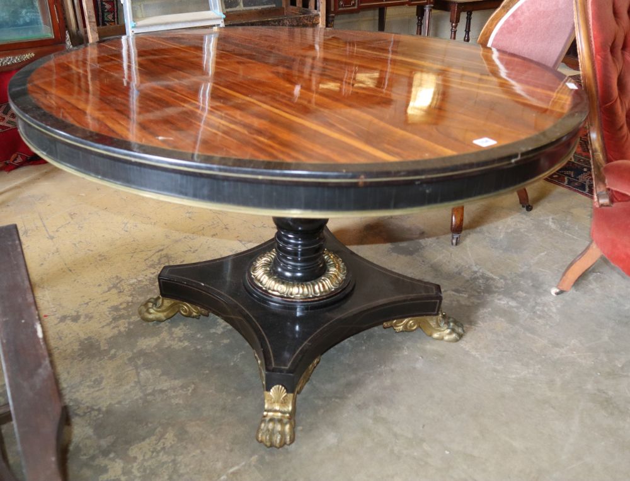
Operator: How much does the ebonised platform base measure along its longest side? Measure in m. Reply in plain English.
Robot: At its longest, the ebonised platform base measures roughly 0.78 m.
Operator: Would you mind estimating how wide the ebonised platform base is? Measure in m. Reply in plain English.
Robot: The ebonised platform base is approximately 0.54 m in width.
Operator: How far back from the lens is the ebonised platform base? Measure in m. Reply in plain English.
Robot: The range from the camera to the ebonised platform base is 2.18 m.
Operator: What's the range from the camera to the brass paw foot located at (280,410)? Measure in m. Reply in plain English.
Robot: Judging by eye, the brass paw foot located at (280,410) is 1.98 m from the camera.
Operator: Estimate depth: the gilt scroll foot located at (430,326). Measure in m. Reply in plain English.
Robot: The range from the camera to the gilt scroll foot located at (430,326) is 2.29 m.
